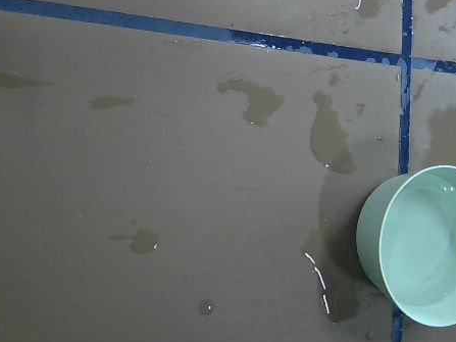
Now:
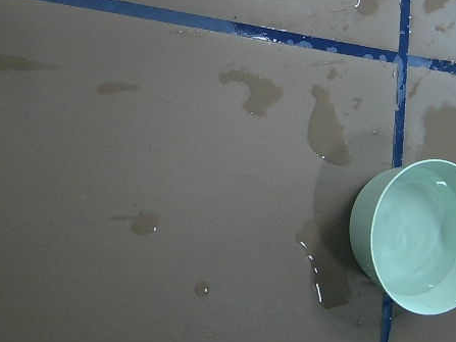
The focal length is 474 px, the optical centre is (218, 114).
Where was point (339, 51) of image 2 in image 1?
[340, 56]
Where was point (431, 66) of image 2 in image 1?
[435, 68]
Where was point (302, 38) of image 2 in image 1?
[302, 43]
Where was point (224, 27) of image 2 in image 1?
[221, 35]
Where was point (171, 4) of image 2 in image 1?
[165, 13]
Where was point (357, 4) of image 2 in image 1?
[358, 6]
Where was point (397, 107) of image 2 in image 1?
[402, 111]
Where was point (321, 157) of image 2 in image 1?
[325, 166]
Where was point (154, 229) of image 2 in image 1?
[154, 247]
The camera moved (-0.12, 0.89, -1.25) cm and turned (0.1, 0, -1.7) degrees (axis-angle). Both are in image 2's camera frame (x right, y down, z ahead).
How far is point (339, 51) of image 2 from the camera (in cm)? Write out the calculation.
Same point in image 1: (340, 56)
Lens distortion: small
Corrected for the turn = (340, 56) rotated by (-0.1, 0, 1.7) degrees = (342, 60)
Shift in y = 60 - 51 = 9 px, too small to triangulate
Depth ~ 39.8 cm
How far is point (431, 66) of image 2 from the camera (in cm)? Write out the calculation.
Same point in image 1: (435, 68)
Lens distortion: small
Corrected for the turn = (435, 68) rotated by (-0.1, 0, 1.7) degrees = (436, 75)
Shift in y = 75 - 66 = 9 px, too small to triangulate
Depth ~ 43.0 cm
